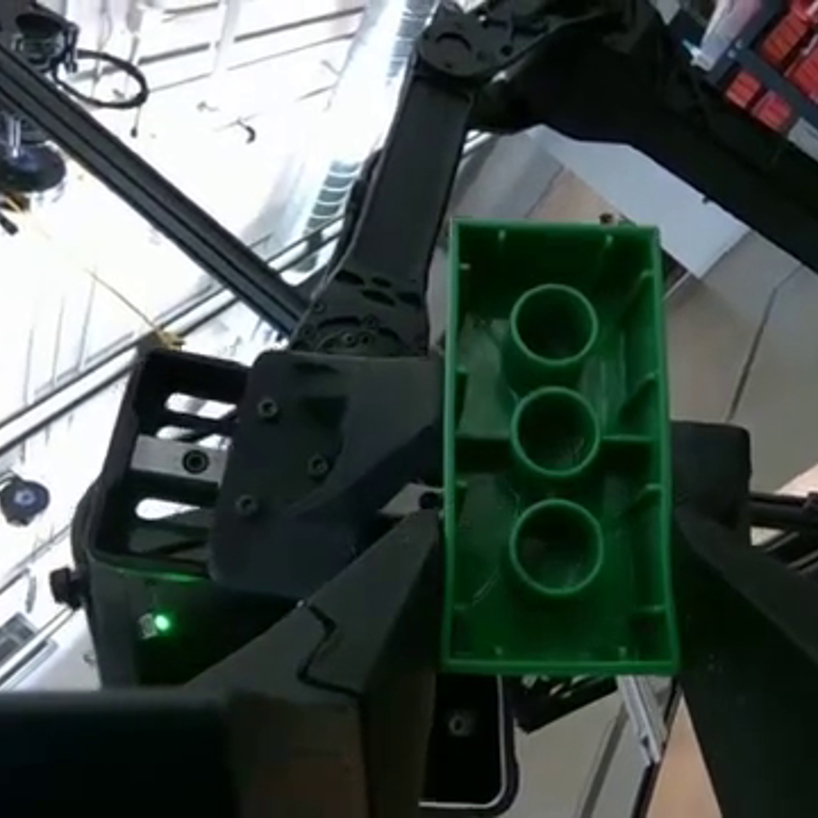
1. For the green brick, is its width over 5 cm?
No
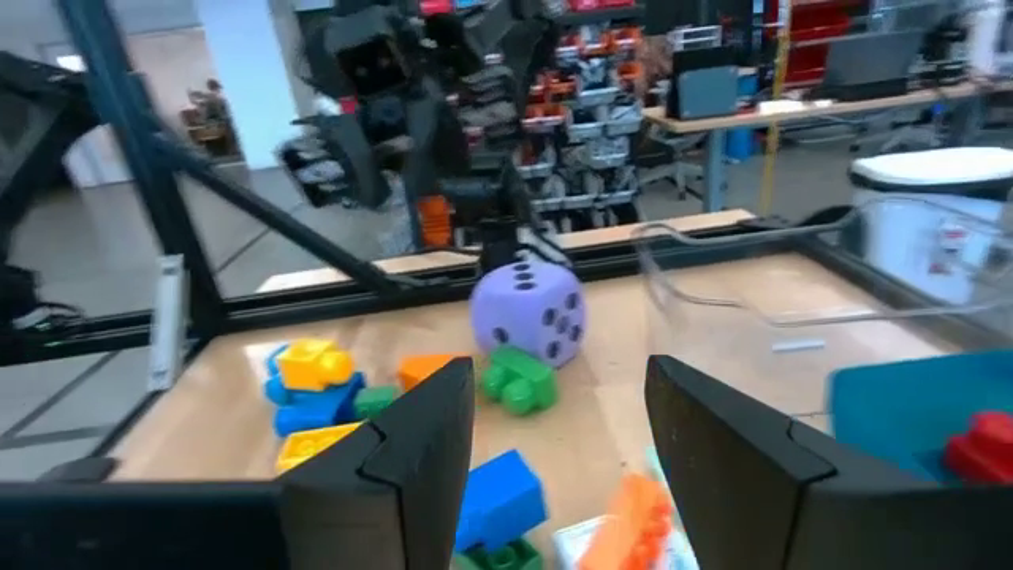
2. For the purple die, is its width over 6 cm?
Yes
